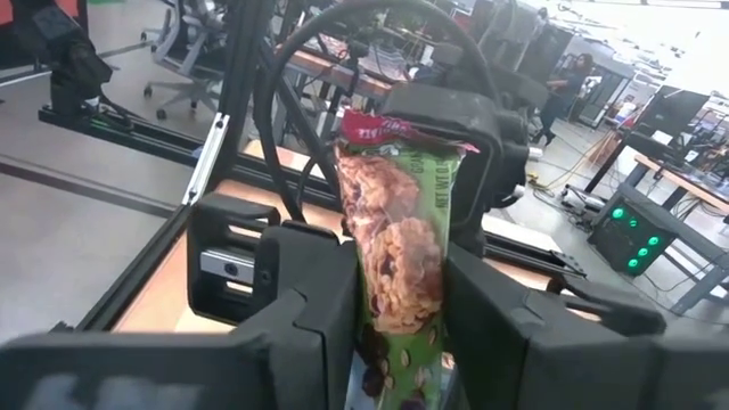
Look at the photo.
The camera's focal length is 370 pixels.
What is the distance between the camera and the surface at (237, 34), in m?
Looks like 0.532 meters.
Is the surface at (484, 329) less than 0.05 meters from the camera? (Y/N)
N
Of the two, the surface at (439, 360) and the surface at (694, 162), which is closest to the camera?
That would be the surface at (439, 360).
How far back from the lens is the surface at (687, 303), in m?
Approximately 2.982 meters.
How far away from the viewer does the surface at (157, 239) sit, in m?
Looks like 0.455 meters.
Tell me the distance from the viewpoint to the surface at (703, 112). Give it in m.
About 3.659 meters from the camera.
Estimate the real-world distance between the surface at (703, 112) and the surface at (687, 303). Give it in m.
That's roughly 2.001 meters.
